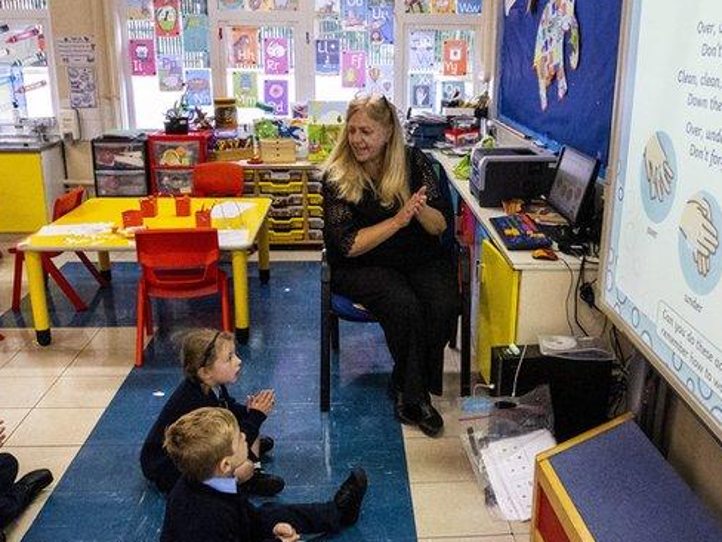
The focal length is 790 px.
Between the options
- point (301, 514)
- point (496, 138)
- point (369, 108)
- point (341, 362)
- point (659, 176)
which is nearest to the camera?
point (659, 176)

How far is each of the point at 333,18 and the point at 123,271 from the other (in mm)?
2835

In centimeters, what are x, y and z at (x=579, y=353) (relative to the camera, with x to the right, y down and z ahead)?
(81, 30, 288)

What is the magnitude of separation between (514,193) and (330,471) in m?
1.71

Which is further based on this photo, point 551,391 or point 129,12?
point 129,12

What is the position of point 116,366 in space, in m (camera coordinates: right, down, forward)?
(-1.23, 0.49, 4.06)

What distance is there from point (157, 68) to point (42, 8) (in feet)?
3.31

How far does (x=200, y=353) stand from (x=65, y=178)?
4.88 metres

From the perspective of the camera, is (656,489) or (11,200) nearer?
(656,489)

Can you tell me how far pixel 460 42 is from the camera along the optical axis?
6.98m

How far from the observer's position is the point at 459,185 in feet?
15.0

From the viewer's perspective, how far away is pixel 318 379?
12.7 ft

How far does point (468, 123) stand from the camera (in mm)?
6517

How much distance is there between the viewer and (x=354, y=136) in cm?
350

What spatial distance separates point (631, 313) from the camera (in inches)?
91.3

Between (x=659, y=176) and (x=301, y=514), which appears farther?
(x=301, y=514)

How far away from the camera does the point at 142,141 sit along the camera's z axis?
6433 mm

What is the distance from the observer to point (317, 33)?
6901mm

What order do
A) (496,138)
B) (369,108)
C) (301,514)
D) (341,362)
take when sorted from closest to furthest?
(301,514)
(369,108)
(341,362)
(496,138)

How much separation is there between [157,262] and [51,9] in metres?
3.74

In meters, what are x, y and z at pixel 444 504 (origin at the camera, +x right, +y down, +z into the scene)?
(0.30, 0.84, 2.82)

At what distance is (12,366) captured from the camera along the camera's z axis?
160 inches

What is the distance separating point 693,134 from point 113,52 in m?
5.79
